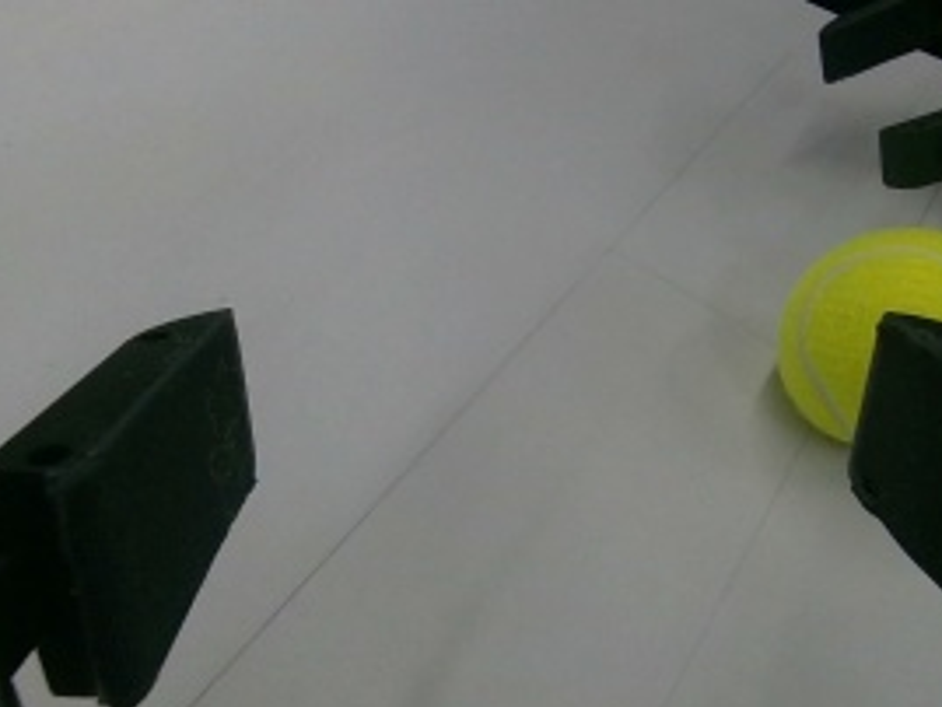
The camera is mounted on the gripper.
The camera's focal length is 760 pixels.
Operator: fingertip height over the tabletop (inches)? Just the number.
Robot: 4.2
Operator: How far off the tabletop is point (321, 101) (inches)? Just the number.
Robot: 0.0
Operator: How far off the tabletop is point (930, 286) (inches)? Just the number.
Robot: 2.4
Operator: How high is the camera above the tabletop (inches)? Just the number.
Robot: 7.5
